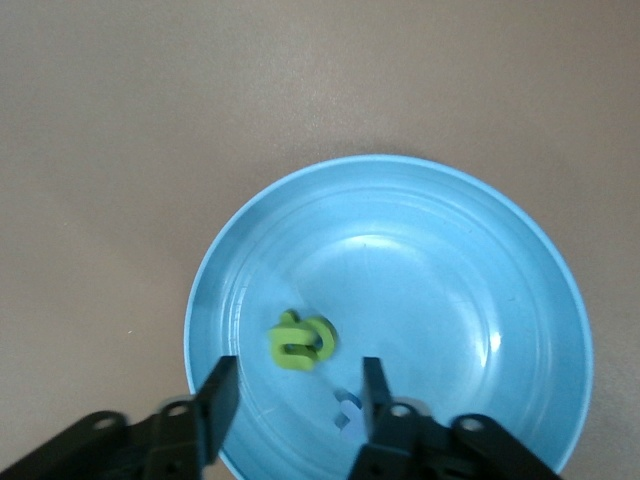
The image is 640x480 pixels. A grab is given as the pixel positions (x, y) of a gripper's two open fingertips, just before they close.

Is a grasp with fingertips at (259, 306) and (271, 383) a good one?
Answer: No

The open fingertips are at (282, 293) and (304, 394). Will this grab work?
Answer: Yes

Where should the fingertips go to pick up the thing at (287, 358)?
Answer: [[294, 300], [306, 384]]

